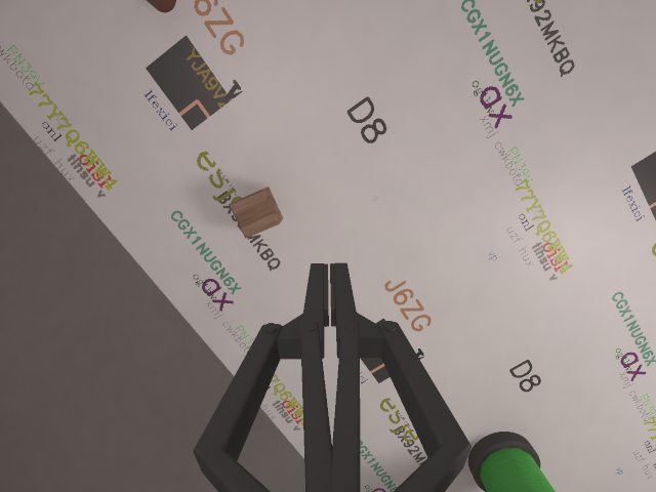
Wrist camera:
- true distance the spot at pixel column 173, row 336 to the block located at column 256, row 212: 116.8 cm
- true distance the spot at pixel column 550, row 77 to the spot at pixel column 52, row 336: 168.4 cm
- true distance the spot at pixel column 397, row 59 to the spot at pixel column 194, row 196: 26.3 cm
- true distance the spot at pixel column 475, row 235 to the spot at pixel column 606, row 63: 21.8 cm
